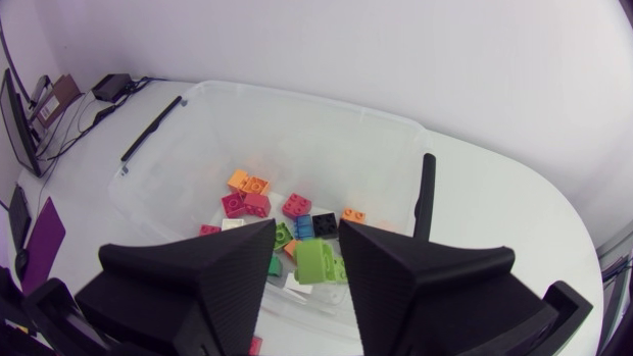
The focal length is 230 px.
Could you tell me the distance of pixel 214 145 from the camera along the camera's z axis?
0.308 m

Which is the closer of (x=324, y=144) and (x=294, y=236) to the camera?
(x=324, y=144)

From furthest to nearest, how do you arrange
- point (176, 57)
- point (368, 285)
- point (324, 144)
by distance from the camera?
1. point (176, 57)
2. point (324, 144)
3. point (368, 285)

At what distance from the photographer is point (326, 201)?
0.332 meters

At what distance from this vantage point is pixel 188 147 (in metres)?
0.262

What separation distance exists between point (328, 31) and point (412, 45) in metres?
0.158

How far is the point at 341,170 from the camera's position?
276mm

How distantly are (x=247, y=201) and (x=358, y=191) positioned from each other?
0.154 m

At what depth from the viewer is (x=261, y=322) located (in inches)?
10.00

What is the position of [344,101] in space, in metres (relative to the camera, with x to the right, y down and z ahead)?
(0.062, -0.167, 0.488)

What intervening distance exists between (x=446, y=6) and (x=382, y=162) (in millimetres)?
294

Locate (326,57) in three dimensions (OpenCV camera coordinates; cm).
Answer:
(2.0, -23.8, 41.7)

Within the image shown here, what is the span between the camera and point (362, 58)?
0.393 meters

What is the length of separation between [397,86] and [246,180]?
33.3 cm

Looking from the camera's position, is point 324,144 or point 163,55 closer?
point 324,144

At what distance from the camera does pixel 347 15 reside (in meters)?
0.333

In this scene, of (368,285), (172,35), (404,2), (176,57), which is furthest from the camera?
(176,57)

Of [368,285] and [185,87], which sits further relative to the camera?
[185,87]

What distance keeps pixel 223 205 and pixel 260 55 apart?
1.121ft

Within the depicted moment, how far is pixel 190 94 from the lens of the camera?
0.237m

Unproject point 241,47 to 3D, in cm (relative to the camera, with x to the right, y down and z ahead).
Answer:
(-17.1, -29.8, 45.1)

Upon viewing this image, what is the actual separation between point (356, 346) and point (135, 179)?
32.7cm

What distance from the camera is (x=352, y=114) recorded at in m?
0.215
